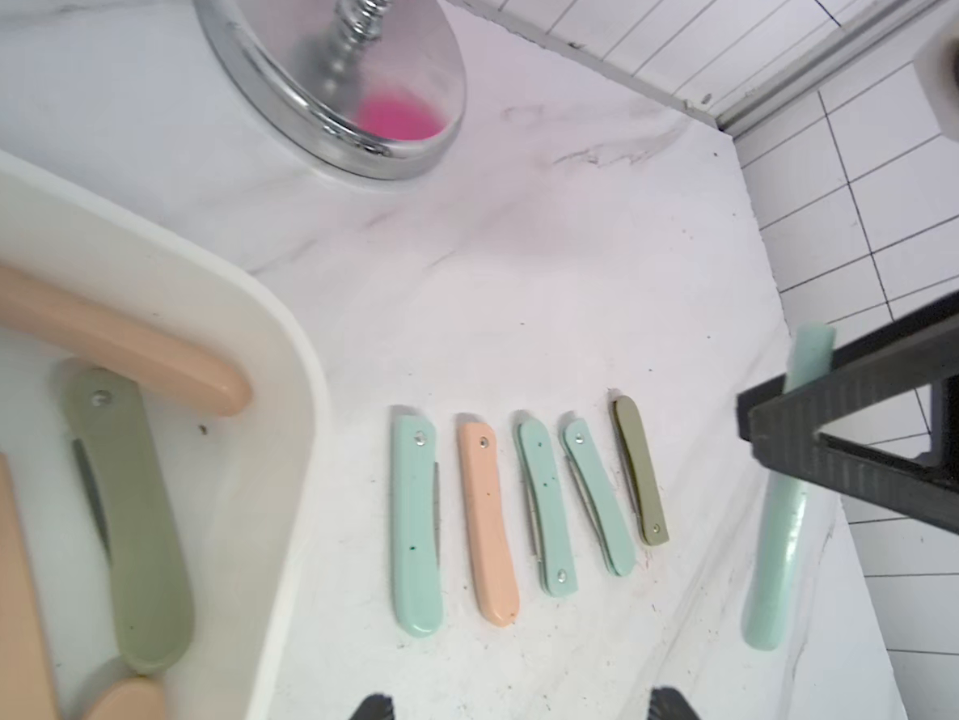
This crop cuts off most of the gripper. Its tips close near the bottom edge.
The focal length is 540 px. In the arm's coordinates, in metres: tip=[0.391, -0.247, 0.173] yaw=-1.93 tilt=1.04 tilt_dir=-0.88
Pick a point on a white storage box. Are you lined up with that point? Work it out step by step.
White storage box: at (285, 322)
Going straight down, the gripper lands at: (237, 670)
Offset right in the picture: about -0.021 m, after correcting for the viewing angle (in raw pixels, the point is right of the landing spot)
Offset up in the picture: about 0.102 m
Picture right, in the arm's axes = (cos(yaw), sin(yaw)) = (cos(-1.93), sin(-1.93)) = (-0.352, -0.936)
Picture up, in the arm's axes = (-sin(yaw), cos(yaw)) = (0.936, -0.352)
Move = offset right * picture right + offset up * picture up = -0.021 * (-0.352, -0.936) + 0.102 * (0.936, -0.352) = (0.103, -0.016) m
Goal = tip + move = (0.391, -0.247) + (0.103, -0.016) = (0.494, -0.263) m
Distance to move = sqrt(0.103^2 + (-0.016)^2) = 0.104 m
Lined up (within 0.02 m)? 0.104 >= 0.02, so no
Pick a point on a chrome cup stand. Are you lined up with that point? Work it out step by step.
Chrome cup stand: at (335, 84)
Going straight down, the gripper lands at: (237, 670)
Offset right in the picture: about -0.003 m
Offset up in the picture: about 0.254 m
Picture right, in the arm's axes = (cos(yaw), sin(yaw)) = (cos(-1.93), sin(-1.93)) = (-0.352, -0.936)
Picture up, in the arm's axes = (-sin(yaw), cos(yaw)) = (0.936, -0.352)
Move = offset right * picture right + offset up * picture up = -0.003 * (-0.352, -0.936) + 0.254 * (0.936, -0.352) = (0.239, -0.087) m
Goal = tip + move = (0.391, -0.247) + (0.239, -0.087) = (0.630, -0.334) m
Distance to move = sqrt(0.239^2 + (-0.087)^2) = 0.254 m
Lined up (within 0.02 m)? 0.254 >= 0.02, so no
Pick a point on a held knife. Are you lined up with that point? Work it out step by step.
Held knife: at (781, 521)
Going straight down, the gripper lands at: (237, 670)
Offset right in the picture: about 0.102 m
Offset up in the picture: about 0.041 m
Picture right, in the arm's axes = (cos(yaw), sin(yaw)) = (cos(-1.93), sin(-1.93)) = (-0.352, -0.936)
Picture up, in the arm's axes = (-sin(yaw), cos(yaw)) = (0.936, -0.352)
Move = offset right * picture right + offset up * picture up = 0.102 * (-0.352, -0.936) + 0.041 * (0.936, -0.352) = (0.002, -0.110) m
Goal = tip + move = (0.391, -0.247) + (0.002, -0.110) = (0.393, -0.357) m
Distance to move = sqrt(0.002^2 + (-0.110)^2) = 0.110 m
Lined up (within 0.02 m)? 0.110 >= 0.02, so no
